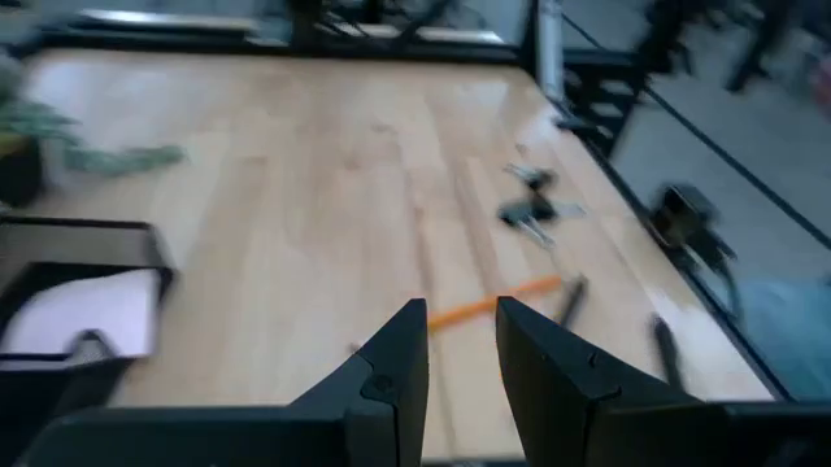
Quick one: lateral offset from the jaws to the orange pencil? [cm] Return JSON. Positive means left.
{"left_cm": -9.4}

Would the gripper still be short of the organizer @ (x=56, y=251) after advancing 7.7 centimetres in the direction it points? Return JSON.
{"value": true}

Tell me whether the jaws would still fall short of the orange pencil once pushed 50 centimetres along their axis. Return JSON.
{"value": false}

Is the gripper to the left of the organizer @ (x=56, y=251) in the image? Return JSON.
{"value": false}

